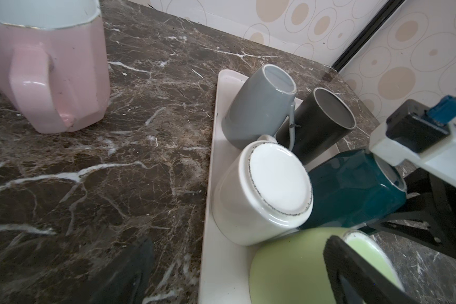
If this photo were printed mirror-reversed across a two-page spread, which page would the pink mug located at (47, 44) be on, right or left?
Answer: right
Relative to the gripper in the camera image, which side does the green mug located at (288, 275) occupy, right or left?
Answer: right
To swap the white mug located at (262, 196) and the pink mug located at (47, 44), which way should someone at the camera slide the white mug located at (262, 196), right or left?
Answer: left
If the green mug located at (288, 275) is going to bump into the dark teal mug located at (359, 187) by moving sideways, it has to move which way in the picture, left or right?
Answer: right
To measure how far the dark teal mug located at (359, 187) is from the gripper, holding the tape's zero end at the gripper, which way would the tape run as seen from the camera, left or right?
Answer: right
